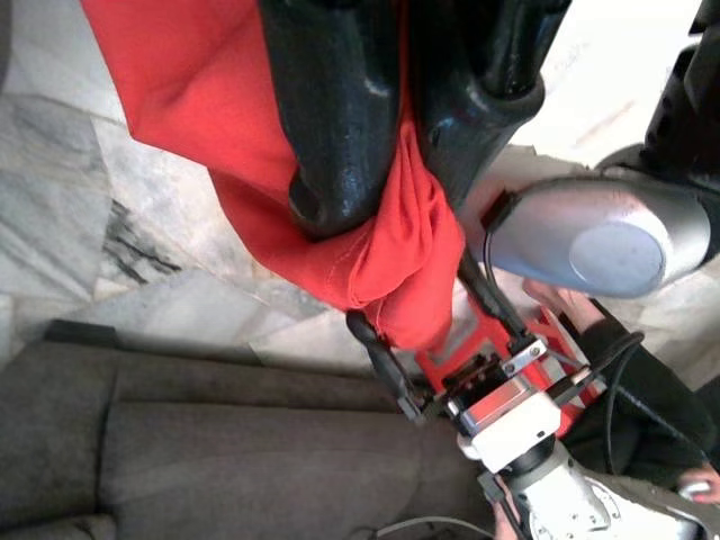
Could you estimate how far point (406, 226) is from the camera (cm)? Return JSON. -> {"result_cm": 7}
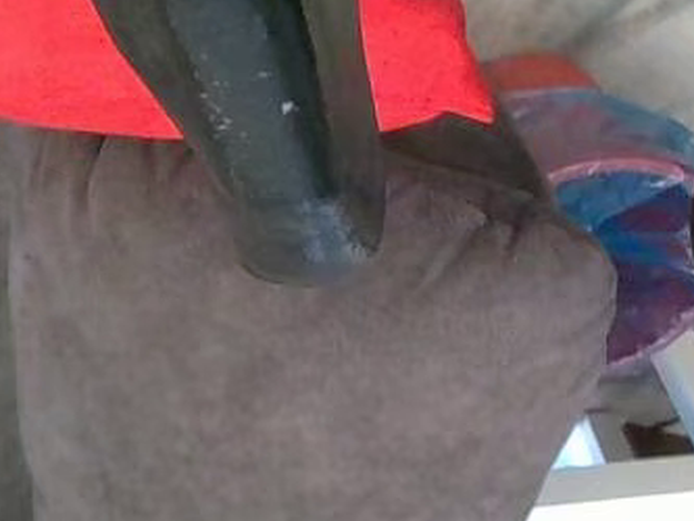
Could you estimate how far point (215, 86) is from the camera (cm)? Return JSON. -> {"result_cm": 7}
